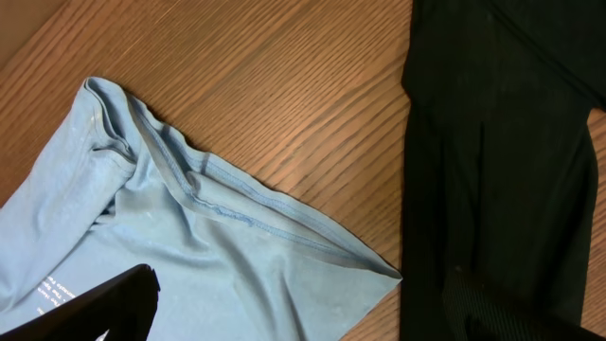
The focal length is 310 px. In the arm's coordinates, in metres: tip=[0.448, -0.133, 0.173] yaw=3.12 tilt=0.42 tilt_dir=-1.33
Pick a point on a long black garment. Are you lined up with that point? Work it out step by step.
Long black garment: pixel (504, 80)
Going straight down, the gripper lands at: (324, 203)
Error right in the image ≈ 0.145 m
Error up in the image ≈ 0.103 m
Image right, in the arm's axes = (cos(yaw), sin(yaw)) = (cos(3.12), sin(3.12)) = (-1.000, 0.022)
Image up, in the arm's axes = (-sin(yaw), cos(yaw)) = (-0.022, -1.000)
Move = error right × image right + error up × image up = 0.145 × (-1.000, 0.022) + 0.103 × (-0.022, -1.000) = (-0.147, -0.100) m
Goal = tip + move = (0.448, -0.133) + (-0.147, -0.100) = (0.301, -0.233) m
Length of the move = √((-0.147)² + (-0.100)²) = 0.178 m
Lined up (within 0.02 m)? 0.178 ≥ 0.02, so no
